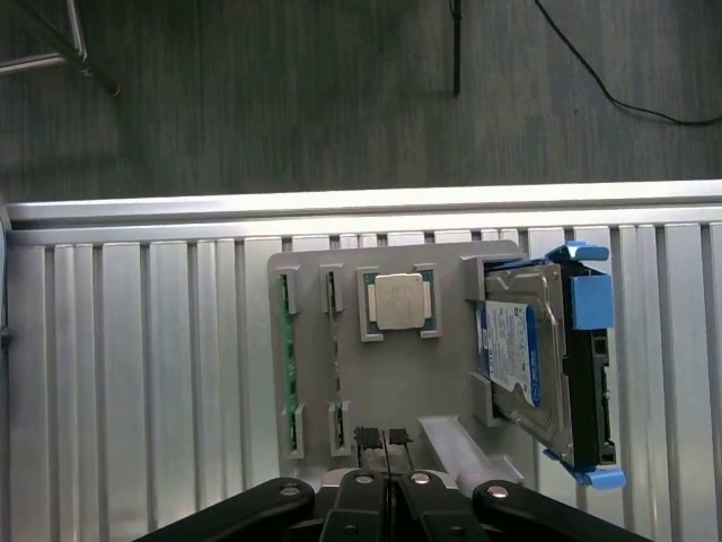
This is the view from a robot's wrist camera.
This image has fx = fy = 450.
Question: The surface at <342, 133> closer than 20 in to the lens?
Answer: Nope.

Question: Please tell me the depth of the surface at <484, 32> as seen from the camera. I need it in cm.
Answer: About 124.6 cm.

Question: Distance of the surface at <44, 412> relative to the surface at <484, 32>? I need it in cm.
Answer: About 134.2 cm.

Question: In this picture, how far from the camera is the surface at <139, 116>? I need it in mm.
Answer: About 1201 mm.

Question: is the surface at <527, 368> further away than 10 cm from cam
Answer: Yep.

